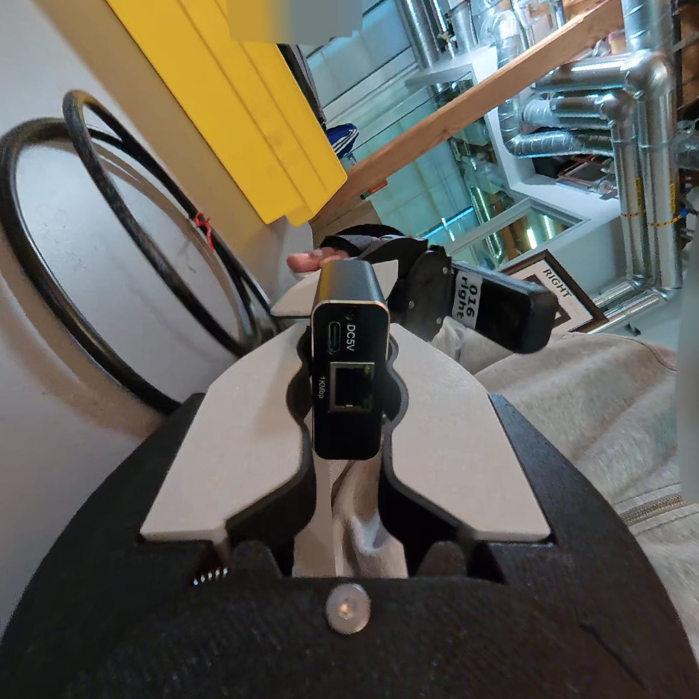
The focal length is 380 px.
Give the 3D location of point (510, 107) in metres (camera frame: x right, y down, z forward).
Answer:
(1.572, -2.341, 3.638)

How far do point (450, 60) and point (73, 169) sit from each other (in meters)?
6.253

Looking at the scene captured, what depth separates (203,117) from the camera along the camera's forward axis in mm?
357

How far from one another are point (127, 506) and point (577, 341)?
17.98 inches

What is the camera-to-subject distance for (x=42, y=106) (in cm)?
16.7

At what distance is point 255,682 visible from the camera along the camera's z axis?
43 millimetres

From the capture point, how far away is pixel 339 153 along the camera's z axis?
2037 millimetres

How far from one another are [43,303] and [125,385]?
34 millimetres

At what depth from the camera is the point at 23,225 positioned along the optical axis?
4.70 inches

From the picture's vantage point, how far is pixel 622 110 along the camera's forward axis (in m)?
2.300

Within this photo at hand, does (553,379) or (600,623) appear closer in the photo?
(600,623)

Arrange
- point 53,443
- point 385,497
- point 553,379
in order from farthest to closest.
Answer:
1. point 553,379
2. point 53,443
3. point 385,497

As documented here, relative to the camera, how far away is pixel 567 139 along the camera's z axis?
3.239 m

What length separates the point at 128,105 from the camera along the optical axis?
24.8 centimetres

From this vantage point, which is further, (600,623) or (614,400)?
(614,400)

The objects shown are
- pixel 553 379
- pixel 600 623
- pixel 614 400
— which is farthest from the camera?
pixel 553 379

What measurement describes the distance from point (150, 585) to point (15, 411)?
0.228 feet

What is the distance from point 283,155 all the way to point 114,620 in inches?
15.52

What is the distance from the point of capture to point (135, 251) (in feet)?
0.575

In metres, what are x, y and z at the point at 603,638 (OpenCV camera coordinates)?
(0.034, 0.039, 0.049)

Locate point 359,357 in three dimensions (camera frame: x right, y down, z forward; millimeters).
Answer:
(3, 2, 108)

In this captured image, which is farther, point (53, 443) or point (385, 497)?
point (53, 443)

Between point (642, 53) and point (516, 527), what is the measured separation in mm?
3020
